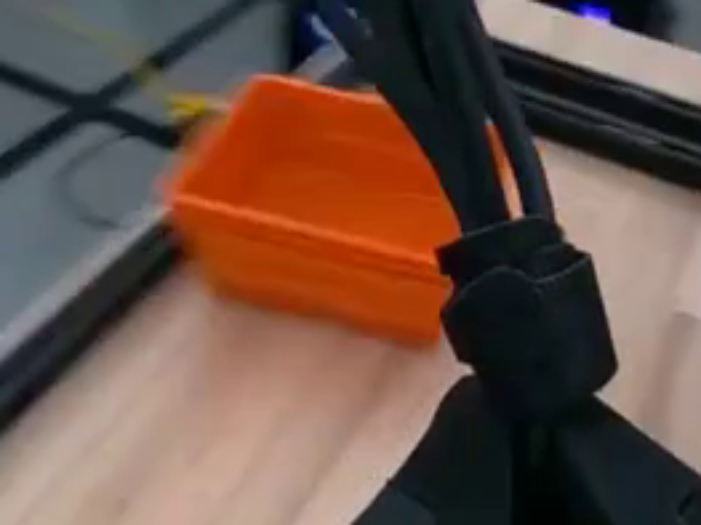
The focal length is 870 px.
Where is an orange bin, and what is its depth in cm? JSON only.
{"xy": [321, 198], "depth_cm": 49.1}
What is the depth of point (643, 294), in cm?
49.0
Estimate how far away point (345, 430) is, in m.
0.398
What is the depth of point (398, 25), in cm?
9.6
